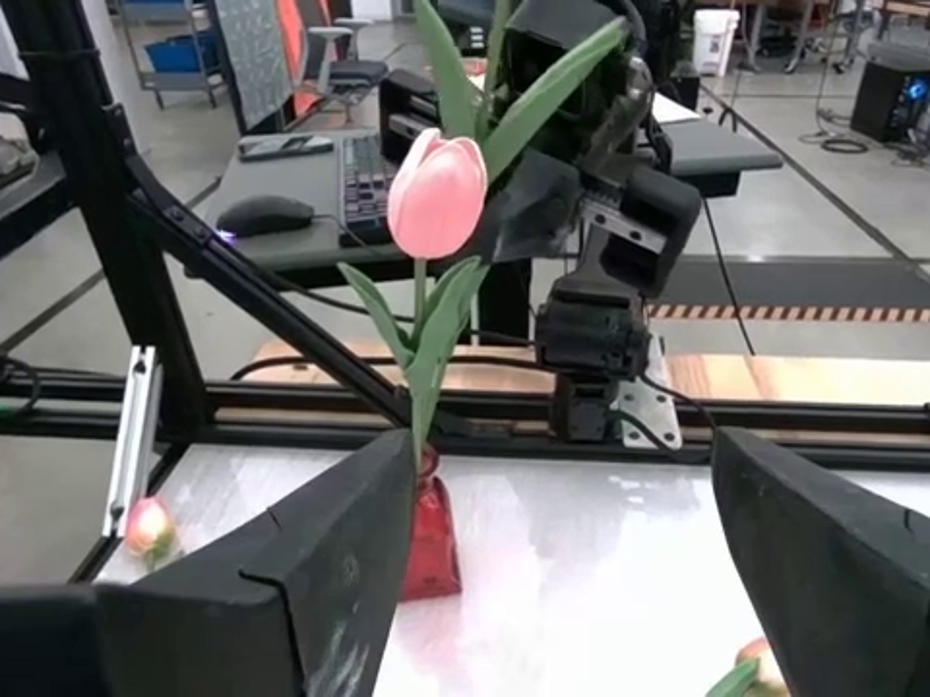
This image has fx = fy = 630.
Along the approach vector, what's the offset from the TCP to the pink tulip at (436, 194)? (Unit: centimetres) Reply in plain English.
Approx. 11.7 centimetres.

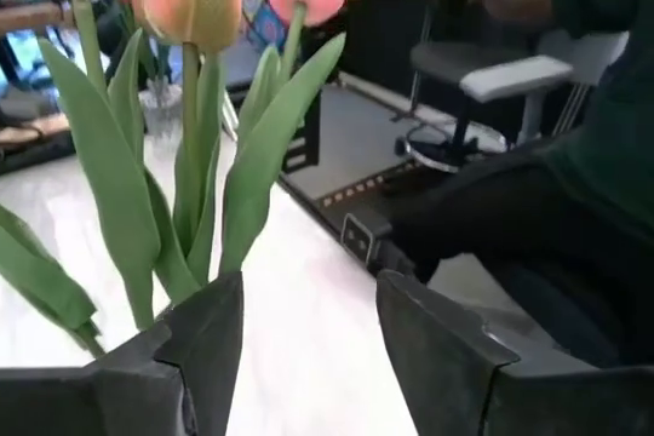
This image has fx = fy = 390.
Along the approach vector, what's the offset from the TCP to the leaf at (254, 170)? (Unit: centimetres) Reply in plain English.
Approx. 4.4 centimetres.

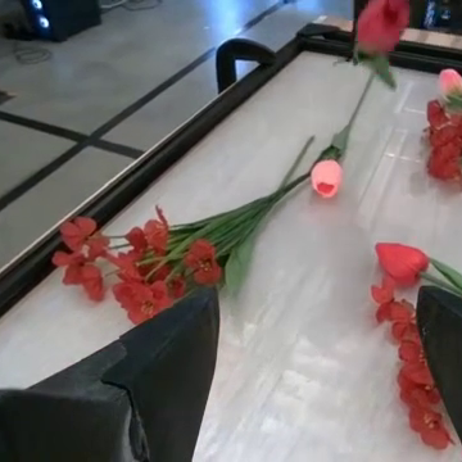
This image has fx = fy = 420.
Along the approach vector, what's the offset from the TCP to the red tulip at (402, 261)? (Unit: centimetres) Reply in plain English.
Approx. 21.3 centimetres.

